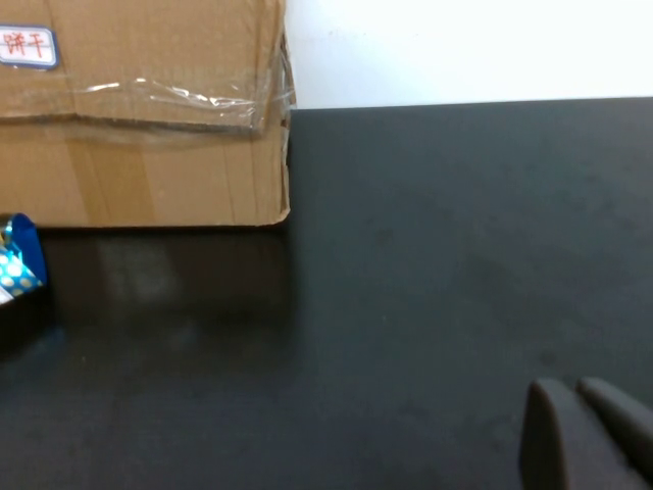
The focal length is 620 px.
Could you figure out which of pixel (531, 240) and pixel (444, 443) is farther away?
Pixel (531, 240).
Could you figure out which of pixel (486, 50) and pixel (237, 112) is farther away?
Pixel (486, 50).
Could you figure out which of pixel (553, 329) and pixel (613, 425) is farther away?
Pixel (553, 329).
Range to pixel (156, 327)?
38.2 centimetres.
In three-dimensional space, how far apart are pixel (531, 240) and pixel (237, 112)?
23.1 centimetres.
